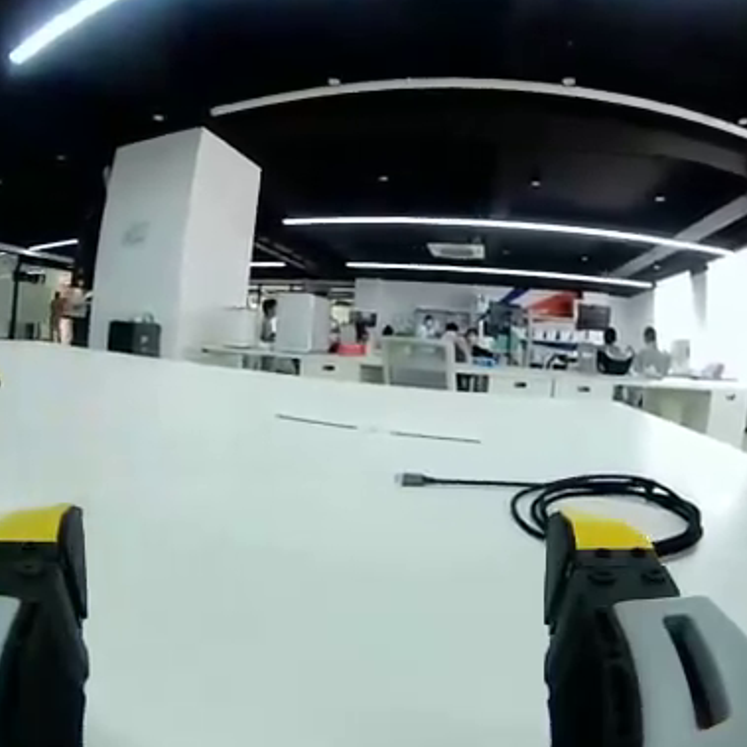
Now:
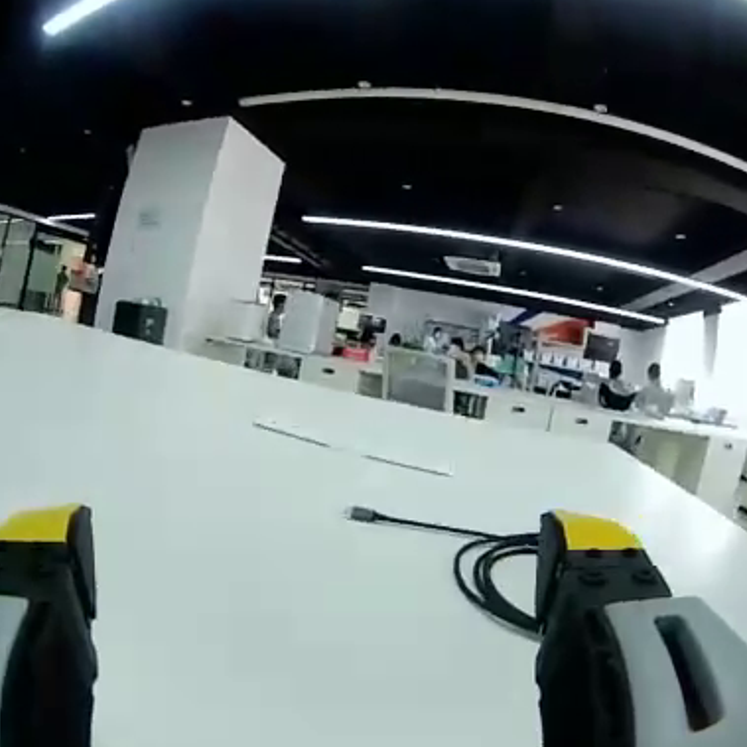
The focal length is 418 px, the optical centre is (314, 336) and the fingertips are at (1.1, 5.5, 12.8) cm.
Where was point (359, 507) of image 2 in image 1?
[408, 473]
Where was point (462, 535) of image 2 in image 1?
[510, 486]
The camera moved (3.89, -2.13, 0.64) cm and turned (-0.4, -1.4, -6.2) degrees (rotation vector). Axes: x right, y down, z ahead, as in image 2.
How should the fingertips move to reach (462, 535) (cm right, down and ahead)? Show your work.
In image 1: (510, 486)
Lens distortion: too large to triangulate
Depth by eye: about 32.3 cm
Right of the camera: about 13.0 cm
Down from the camera: about 17.6 cm
Offset = (right, down, depth) - fingertips = (13.0, 17.6, 32.3) - (1.1, 5.5, 12.8) = (11.9, 12.1, 19.5) cm
If I closed now, would that point be between the fingertips? no
